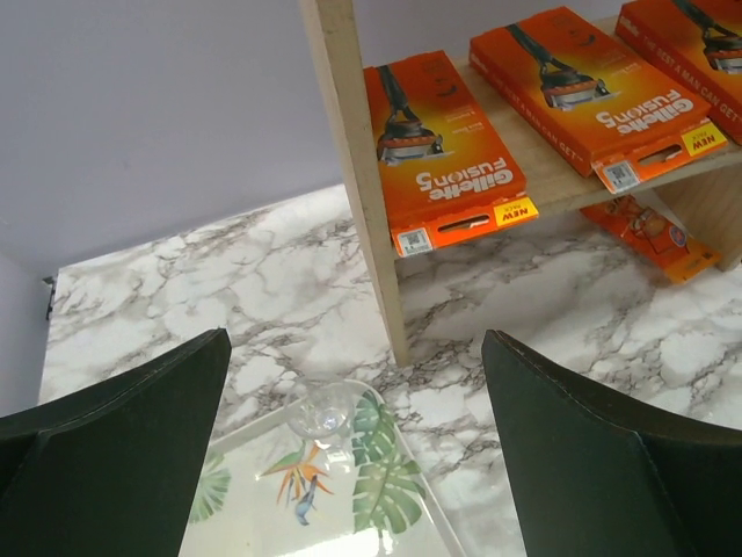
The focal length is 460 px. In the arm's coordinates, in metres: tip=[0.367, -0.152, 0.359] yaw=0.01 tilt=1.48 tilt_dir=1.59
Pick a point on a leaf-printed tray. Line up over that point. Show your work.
Leaf-printed tray: at (274, 493)
Where the gripper would land: (410, 507)
Error right in the image ~ -0.132 m
Error up in the image ~ 0.014 m
Image right, in the arm's axes = (cos(yaw), sin(yaw)) = (cos(0.01), sin(0.01)) = (1.000, 0.010)
Image up, in the arm's axes = (-sin(yaw), cos(yaw)) = (-0.010, 1.000)
Move = error right * image right + error up * image up = -0.132 * (1.000, 0.010) + 0.014 * (-0.010, 1.000) = (-0.132, 0.013) m
Goal = tip + move = (0.367, -0.152) + (-0.132, 0.013) = (0.235, -0.139) m
Distance to move = sqrt((-0.132)**2 + 0.013**2) = 0.133 m
Lined up to begin with (within 0.02 m)? 0.133 >= 0.02, so no
